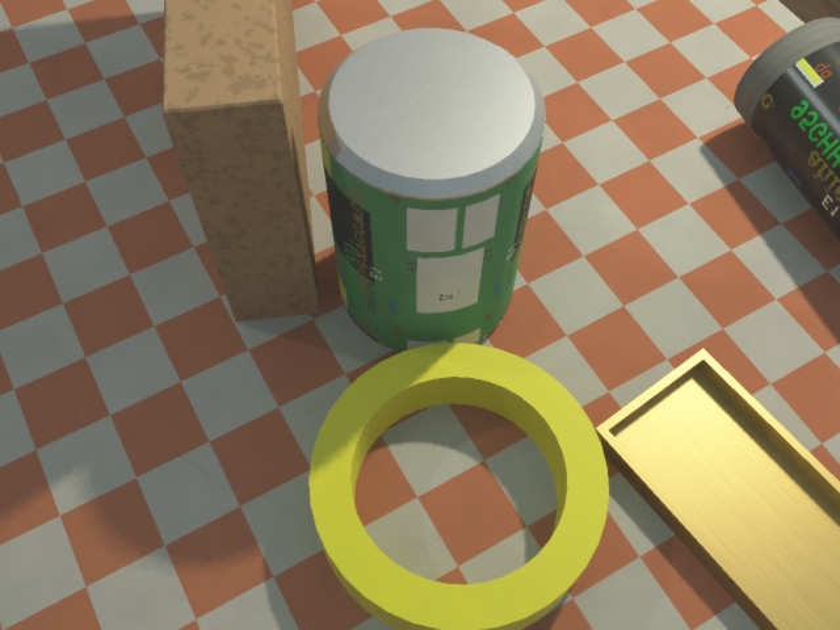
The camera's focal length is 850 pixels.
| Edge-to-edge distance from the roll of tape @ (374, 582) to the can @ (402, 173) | 0.5 centimeters |
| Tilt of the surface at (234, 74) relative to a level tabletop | 0° |
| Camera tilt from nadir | 31° |
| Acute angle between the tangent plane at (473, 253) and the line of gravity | 0° |
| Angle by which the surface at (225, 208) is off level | 90° |
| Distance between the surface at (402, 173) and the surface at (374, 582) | 13.3 centimeters |
